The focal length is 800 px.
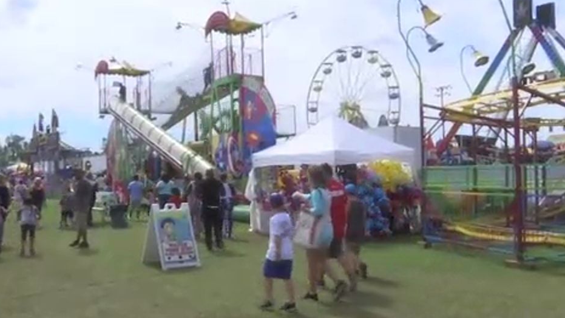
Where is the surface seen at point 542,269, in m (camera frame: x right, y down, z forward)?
(3.85, 1.64, 11.96)

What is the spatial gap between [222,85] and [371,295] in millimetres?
22252

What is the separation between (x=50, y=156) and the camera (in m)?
50.3

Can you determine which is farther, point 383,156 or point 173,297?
point 383,156

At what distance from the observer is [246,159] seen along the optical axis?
3016 cm

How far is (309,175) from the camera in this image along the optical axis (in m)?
9.67

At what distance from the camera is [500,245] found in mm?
13968

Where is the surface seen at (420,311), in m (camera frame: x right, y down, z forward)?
(1.51, 1.66, 8.80)

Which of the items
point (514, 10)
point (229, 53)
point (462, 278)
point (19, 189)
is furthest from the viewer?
point (514, 10)

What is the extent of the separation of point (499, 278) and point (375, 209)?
610 centimetres

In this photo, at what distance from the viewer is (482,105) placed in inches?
631

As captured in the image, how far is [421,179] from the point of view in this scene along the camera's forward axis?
15.9 m

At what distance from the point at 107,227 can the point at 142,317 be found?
12852 mm

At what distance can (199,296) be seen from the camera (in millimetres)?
9985

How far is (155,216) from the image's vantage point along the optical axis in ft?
42.8

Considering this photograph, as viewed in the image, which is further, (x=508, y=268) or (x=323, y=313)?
(x=508, y=268)

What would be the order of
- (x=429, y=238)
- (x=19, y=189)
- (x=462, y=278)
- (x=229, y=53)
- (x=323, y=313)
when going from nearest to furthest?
(x=323, y=313) < (x=462, y=278) < (x=429, y=238) < (x=19, y=189) < (x=229, y=53)

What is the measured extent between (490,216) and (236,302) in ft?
28.8

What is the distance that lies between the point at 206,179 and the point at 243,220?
6667 millimetres

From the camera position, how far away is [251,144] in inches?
1198

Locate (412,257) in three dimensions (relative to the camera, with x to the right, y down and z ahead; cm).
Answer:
(222, 167, 1375)

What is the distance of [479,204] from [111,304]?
932 cm

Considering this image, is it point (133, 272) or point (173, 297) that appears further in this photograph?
point (133, 272)
